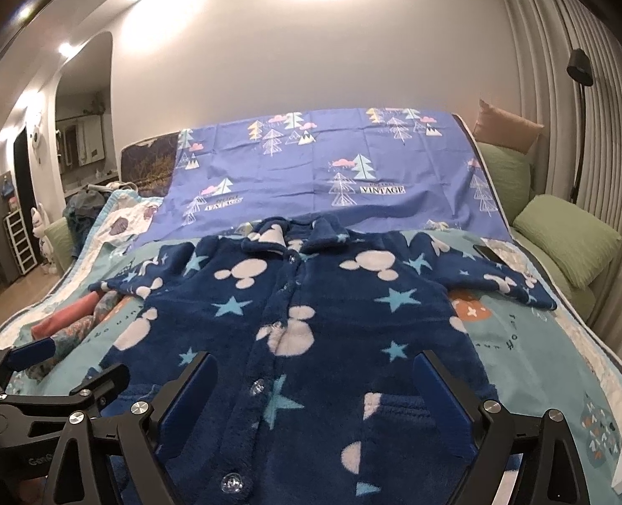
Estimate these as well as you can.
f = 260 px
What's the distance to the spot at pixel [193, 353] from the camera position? About 9.1 inches
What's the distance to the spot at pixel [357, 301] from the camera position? About 12.2 inches
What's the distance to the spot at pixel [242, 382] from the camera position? About 7.6 inches
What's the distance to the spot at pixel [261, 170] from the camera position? About 42.2 inches
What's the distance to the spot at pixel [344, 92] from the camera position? About 46.1 inches
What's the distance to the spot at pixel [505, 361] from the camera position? About 8.3 inches
